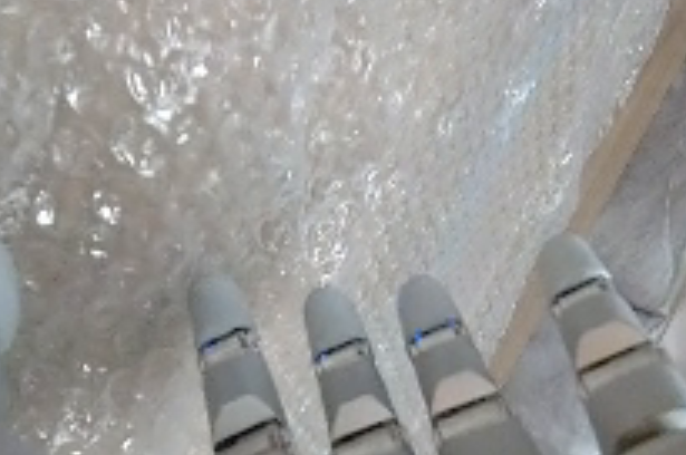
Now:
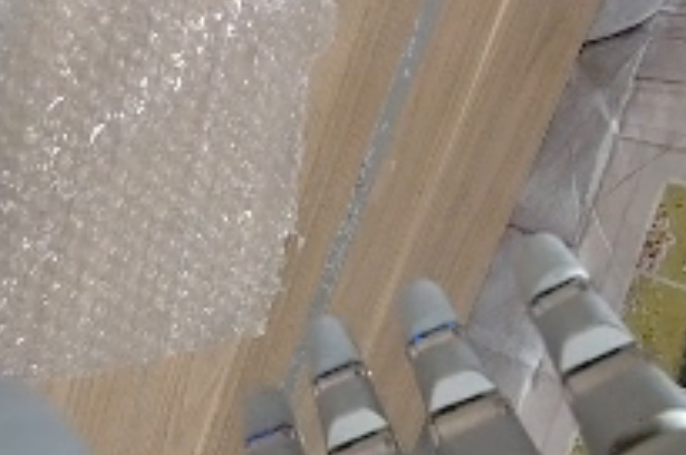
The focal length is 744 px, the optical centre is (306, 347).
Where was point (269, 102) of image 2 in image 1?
[330, 155]
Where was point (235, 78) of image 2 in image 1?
[279, 116]
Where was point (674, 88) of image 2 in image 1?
out of view
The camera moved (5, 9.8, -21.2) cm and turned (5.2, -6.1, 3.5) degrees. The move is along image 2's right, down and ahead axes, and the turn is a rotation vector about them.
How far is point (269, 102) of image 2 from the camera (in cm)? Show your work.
Match in image 1: (330, 155)
Lens distortion: small, but non-square pixels can throw off triangulation
Depth ≈ 43.5 cm
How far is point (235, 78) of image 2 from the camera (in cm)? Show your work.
Match in image 1: (279, 116)
Lens distortion: small, but non-square pixels can throw off triangulation
Depth ≈ 41.1 cm
